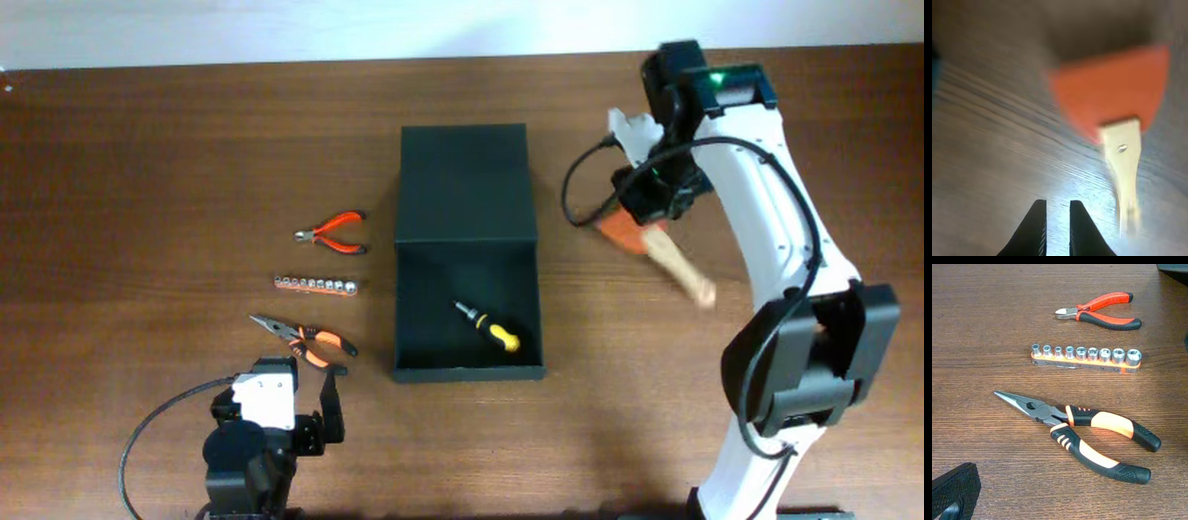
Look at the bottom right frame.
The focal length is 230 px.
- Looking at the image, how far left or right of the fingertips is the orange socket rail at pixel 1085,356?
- left: 0.004 metres
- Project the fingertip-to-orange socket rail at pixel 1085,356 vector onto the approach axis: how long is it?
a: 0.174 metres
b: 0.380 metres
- a: 0.174 metres
